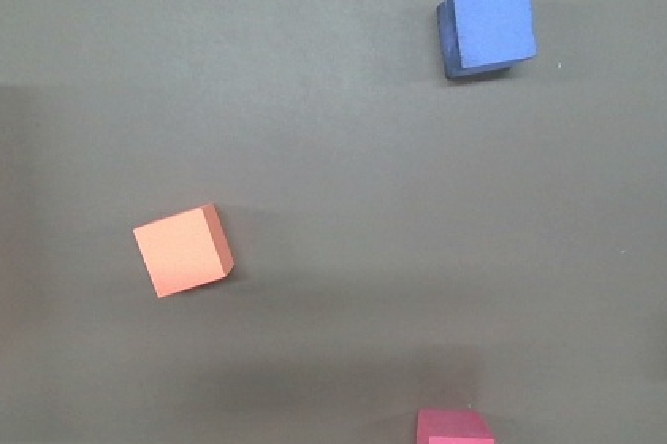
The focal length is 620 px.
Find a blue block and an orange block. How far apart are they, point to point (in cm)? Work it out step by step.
Blue block: pixel (485, 21), depth ~ 46.6 cm
Orange block: pixel (186, 254), depth ~ 49.9 cm
Offset across the image ~ 29.4 cm
Depth offset = 49.9 - 46.6 = 3.3 cm
Straight-line distance = sqrt(offset across the image**2 + depth offset**2) = sqrt(29.4**2 + 3.3**2) = 29.6 cm
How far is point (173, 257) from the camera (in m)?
0.50
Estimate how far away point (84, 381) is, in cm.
58.3
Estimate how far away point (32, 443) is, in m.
0.59
